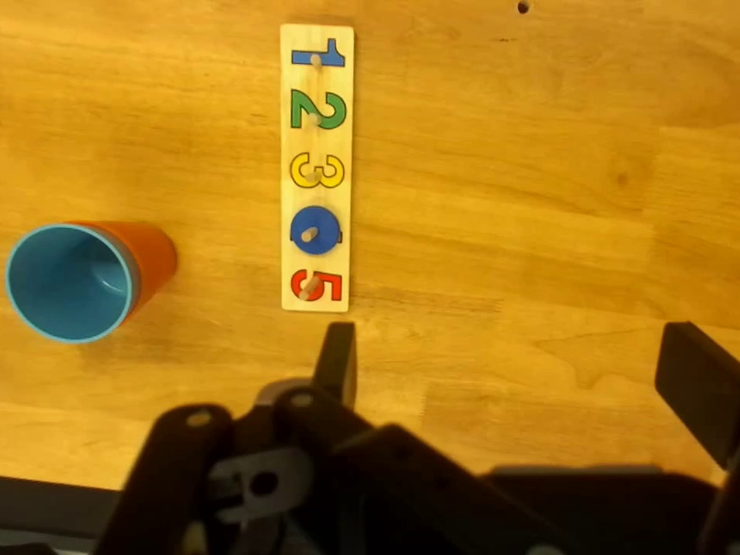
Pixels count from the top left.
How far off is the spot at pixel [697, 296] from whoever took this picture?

450 millimeters from the camera.

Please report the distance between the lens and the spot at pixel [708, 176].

I'd estimate 429 millimeters.

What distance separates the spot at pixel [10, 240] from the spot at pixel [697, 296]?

564 millimeters or so.

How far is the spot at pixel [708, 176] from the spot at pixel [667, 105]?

It comes to 66 millimeters.

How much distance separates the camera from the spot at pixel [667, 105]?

I'd estimate 421 millimeters.

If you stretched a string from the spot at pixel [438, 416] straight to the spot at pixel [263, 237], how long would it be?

Close to 213 millimeters.

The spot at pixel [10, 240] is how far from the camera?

That's 481 millimeters.

